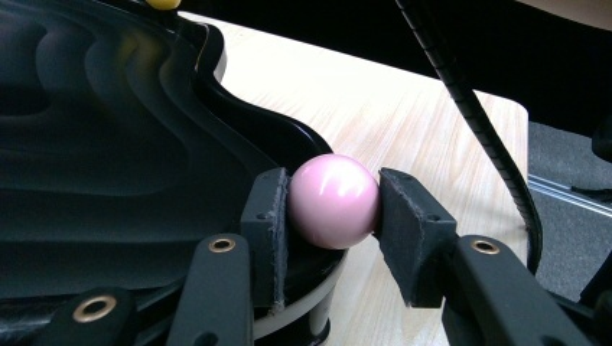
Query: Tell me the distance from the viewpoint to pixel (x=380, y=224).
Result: 4.0 inches or so.
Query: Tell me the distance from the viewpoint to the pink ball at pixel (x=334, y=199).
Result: 3.6 inches or so.
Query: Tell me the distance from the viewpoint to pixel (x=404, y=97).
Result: 15.8 inches or so.
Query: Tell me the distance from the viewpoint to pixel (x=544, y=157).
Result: 52.9 inches or so.
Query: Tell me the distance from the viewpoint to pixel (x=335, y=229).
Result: 3.6 inches or so.
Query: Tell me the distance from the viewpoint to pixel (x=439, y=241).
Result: 2.9 inches or so.
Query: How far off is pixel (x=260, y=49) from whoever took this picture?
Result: Its depth is about 18.7 inches.
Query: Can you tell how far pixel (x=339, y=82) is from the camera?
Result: 16.4 inches.
